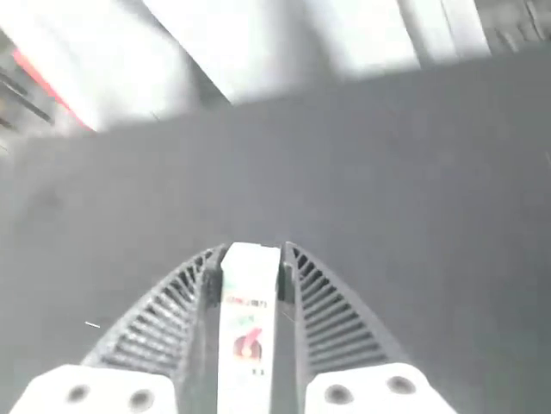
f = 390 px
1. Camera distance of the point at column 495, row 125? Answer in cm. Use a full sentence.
In camera coordinates, the point at column 495, row 125 has a depth of 33.0 centimetres.
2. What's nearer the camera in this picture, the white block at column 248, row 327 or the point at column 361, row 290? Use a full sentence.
Comparing how far the white block at column 248, row 327 and the point at column 361, row 290 are from the camera, the nearer is the white block at column 248, row 327.
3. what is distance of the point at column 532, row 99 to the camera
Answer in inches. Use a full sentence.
Seen from the camera, the point at column 532, row 99 lies at a depth of 12.8 inches.
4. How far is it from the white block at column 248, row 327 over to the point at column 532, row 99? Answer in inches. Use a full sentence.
The 3D distance between the white block at column 248, row 327 and the point at column 532, row 99 comes to 12.8 inches.
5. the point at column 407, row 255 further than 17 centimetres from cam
yes
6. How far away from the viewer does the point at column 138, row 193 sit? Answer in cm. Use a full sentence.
The point at column 138, row 193 has a depth from the camera of 47.7 centimetres.
